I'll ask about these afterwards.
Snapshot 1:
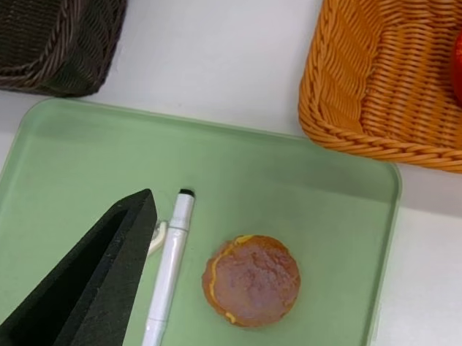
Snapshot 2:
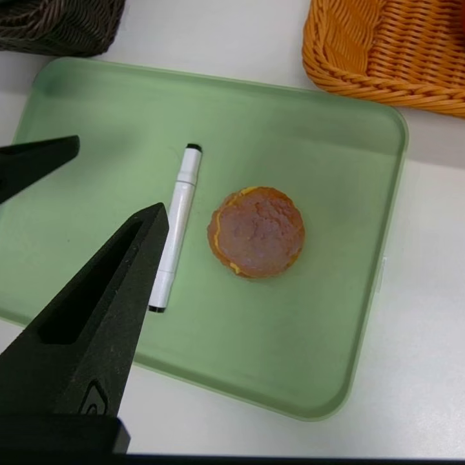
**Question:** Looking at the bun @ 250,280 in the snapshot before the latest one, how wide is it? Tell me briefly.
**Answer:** The bun @ 250,280 in the snapshot before the latest one is approximately 7.2 cm in width.

